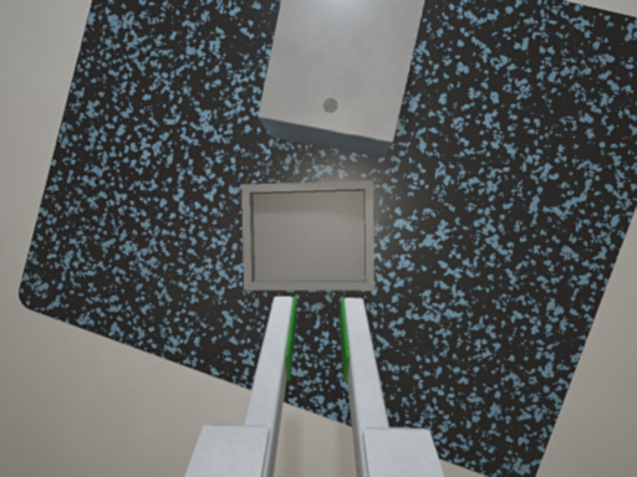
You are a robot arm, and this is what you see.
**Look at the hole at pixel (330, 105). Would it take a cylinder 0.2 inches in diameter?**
yes

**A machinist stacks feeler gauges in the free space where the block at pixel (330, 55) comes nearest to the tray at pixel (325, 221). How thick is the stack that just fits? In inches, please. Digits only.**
0.8

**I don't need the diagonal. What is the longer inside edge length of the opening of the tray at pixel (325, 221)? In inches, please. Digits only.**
3.1

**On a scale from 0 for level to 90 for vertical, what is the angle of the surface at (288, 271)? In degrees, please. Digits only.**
0

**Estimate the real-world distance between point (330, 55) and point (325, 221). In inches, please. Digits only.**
3.9

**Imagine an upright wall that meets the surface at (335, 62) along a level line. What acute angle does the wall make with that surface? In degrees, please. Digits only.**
90

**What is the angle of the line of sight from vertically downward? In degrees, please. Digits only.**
5

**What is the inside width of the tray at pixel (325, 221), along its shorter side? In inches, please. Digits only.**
2.4

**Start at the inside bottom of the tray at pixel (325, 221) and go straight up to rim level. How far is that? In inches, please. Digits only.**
0.3

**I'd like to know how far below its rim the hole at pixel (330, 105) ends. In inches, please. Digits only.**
0.3

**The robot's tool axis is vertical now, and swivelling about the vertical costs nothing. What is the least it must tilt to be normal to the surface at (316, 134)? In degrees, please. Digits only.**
90

